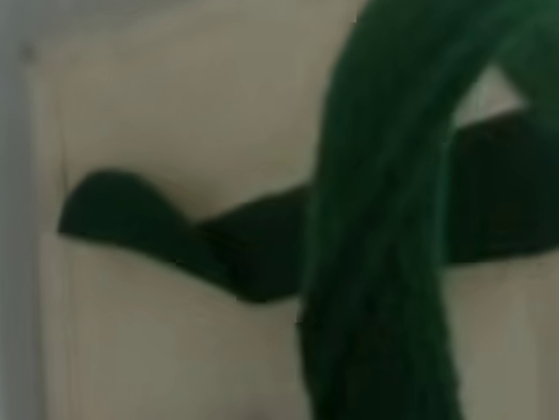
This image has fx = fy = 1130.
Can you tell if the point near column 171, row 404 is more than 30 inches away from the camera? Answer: no
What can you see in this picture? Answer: A blurry, dim close-up shows a thick green curved band crossing over a twisted dark green strip, with a beige surface behind them and a grey area along the left edge.
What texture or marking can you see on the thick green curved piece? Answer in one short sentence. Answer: It has faint streaks running along its length, like bunched strands.
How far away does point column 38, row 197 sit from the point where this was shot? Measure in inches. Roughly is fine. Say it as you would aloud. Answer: seventeen inches
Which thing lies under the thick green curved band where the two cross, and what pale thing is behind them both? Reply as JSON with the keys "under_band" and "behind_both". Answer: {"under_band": "dark green flat strip", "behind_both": "beige surface"}
